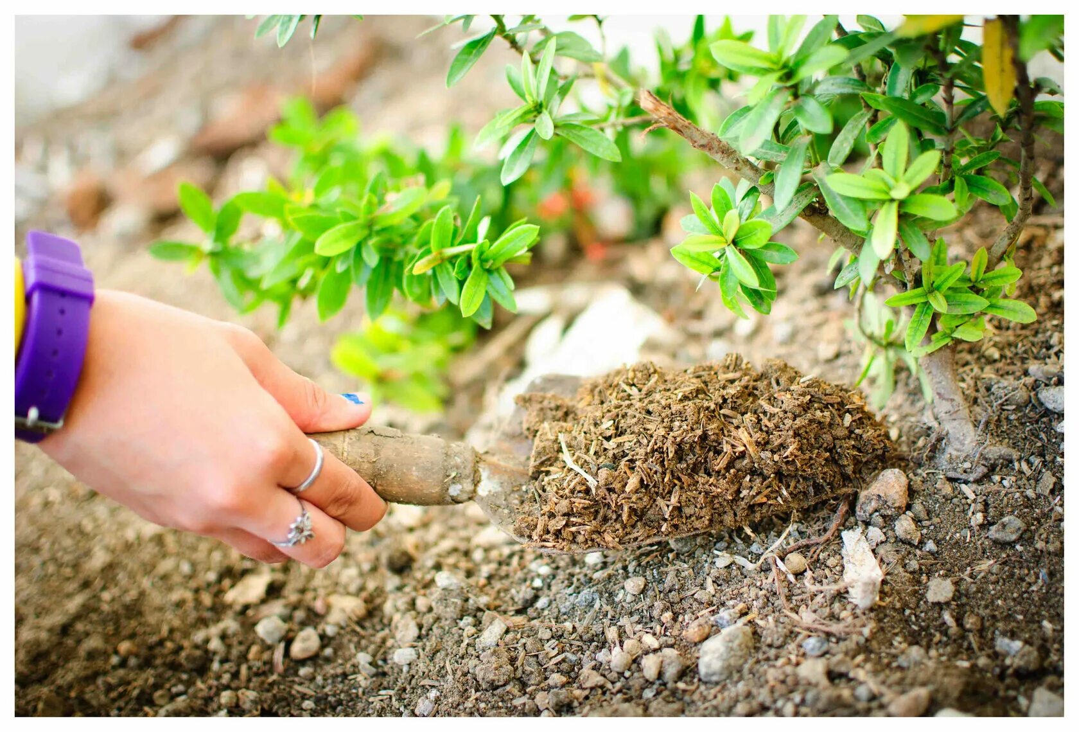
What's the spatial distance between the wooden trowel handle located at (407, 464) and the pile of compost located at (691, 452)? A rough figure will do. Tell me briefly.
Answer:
Just about 5 inches.
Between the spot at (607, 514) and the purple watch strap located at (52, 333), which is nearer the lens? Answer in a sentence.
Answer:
The closer one is the purple watch strap located at (52, 333).
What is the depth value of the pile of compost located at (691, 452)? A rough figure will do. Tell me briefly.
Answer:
Close to 16 inches.
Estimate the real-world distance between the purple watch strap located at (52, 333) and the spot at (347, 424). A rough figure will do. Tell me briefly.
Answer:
roughly 5 inches
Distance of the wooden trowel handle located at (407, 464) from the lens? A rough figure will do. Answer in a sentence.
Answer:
The depth is 17 inches.
